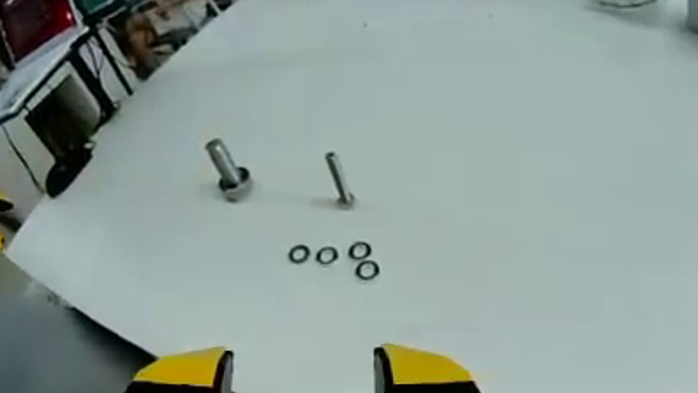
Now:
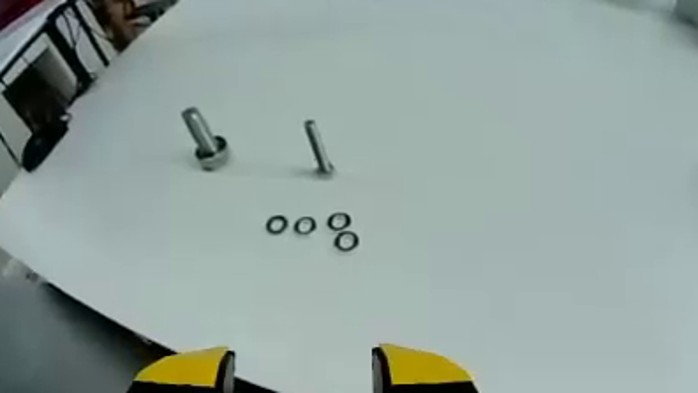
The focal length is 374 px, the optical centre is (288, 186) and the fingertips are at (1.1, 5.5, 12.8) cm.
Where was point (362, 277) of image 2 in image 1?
[381, 305]
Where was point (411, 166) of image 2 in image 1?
[430, 195]
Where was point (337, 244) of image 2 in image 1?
[358, 274]
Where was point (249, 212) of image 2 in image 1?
[271, 242]
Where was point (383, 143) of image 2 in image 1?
[402, 173]
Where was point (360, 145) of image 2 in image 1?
[380, 175]
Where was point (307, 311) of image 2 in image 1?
[326, 337]
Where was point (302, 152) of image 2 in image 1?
[323, 183]
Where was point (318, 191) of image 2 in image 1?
[339, 221]
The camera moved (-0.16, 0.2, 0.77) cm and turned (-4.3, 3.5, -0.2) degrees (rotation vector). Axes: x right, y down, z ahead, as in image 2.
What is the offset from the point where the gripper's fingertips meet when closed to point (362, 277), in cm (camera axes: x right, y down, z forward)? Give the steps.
In image 1: (381, 305)
Lens distortion: small
Corrected for the turn = (381, 305) rotated by (4.3, -3.5, 0.2) degrees = (355, 274)
Parallax in x = 355 - 362 = -7 px, too small to triangulate
Estimated depth ≈ 26.3 cm
Right of the camera ≈ 5.4 cm
Down from the camera ≈ 6.6 cm
Offset = (right, down, depth) - fingertips = (5.4, 6.6, 26.3) - (1.1, 5.5, 12.8) = (4.3, 1.1, 13.5) cm
Is that point where the fingertips would close? no
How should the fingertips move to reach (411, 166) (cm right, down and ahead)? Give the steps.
In image 1: (430, 195)
Lens distortion: small
Corrected for the turn = (430, 195) rotated by (4.3, -3.5, 0.2) degrees = (405, 167)
Parallax in x = 405 - 411 = -6 px, too small to triangulate
Estimated depth ≈ 31.6 cm
Right of the camera ≈ 10.8 cm
Down from the camera ≈ -1.8 cm
Offset = (right, down, depth) - fingertips = (10.8, -1.8, 31.6) - (1.1, 5.5, 12.8) = (9.7, -7.3, 18.8) cm
Is that point where the fingertips would close? no
